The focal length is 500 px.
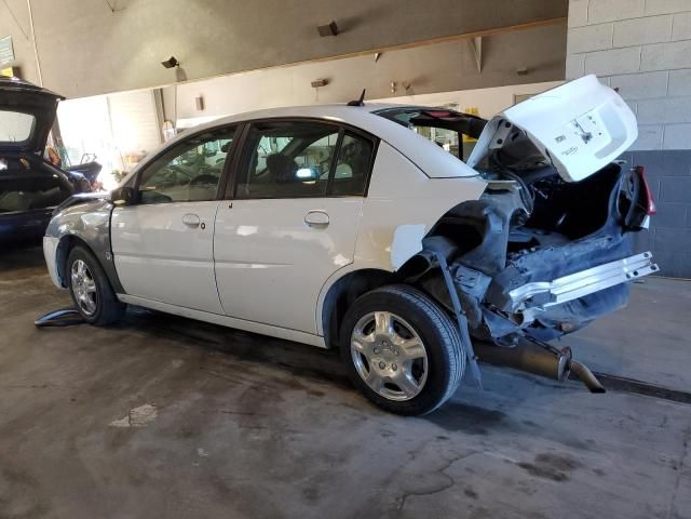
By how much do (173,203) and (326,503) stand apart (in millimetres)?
2184

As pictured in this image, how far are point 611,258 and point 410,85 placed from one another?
39.7ft

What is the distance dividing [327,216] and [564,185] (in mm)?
1654

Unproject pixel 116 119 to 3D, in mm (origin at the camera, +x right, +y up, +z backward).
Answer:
(-8268, 5038, -18094)

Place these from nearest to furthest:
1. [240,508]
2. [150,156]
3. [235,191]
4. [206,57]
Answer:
1. [240,508]
2. [235,191]
3. [150,156]
4. [206,57]

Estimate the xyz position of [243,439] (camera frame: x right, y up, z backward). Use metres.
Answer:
(-0.51, -0.90, -2.52)

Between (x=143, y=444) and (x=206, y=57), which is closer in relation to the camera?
(x=143, y=444)

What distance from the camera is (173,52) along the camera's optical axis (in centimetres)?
932

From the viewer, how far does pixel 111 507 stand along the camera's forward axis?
2082 mm

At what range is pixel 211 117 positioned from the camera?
16781 millimetres

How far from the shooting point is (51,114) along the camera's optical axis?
6660 mm

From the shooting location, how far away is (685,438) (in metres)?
2.41

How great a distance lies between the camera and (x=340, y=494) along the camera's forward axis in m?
2.10

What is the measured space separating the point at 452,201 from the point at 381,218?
36cm

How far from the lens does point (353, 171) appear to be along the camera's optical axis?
267 centimetres

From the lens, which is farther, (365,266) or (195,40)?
(195,40)

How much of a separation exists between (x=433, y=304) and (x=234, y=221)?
1294 mm

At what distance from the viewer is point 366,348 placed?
8.79ft

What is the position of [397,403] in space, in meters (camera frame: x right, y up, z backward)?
(0.28, -0.76, -2.64)

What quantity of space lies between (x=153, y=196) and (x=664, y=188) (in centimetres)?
463

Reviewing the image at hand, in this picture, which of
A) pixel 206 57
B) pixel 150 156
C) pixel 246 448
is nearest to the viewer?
pixel 246 448

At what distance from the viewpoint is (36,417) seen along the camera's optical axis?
281 cm

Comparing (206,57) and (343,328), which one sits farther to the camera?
(206,57)
